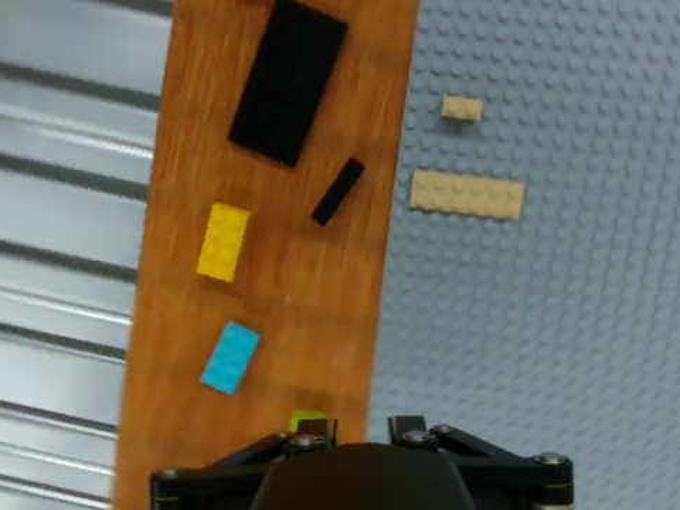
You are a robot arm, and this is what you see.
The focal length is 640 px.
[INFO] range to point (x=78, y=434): 32.4 centimeters
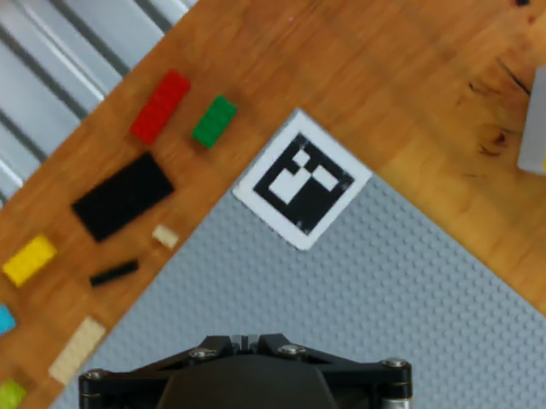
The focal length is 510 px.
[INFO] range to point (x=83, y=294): 35.1 centimeters
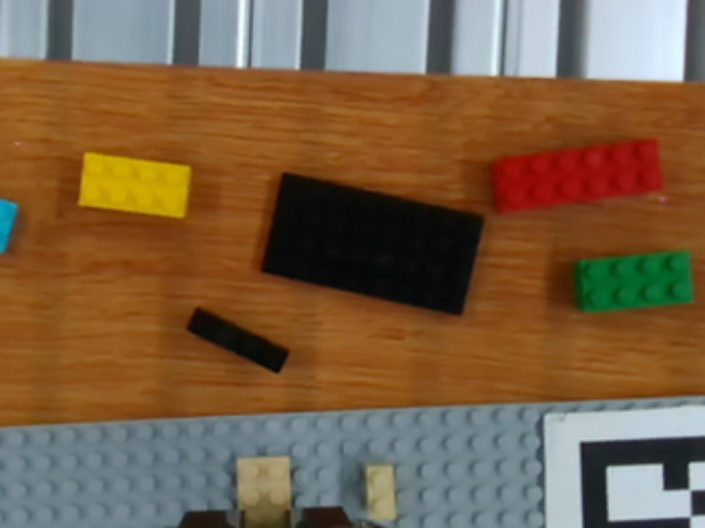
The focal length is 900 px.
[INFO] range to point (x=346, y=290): 28.1 centimeters
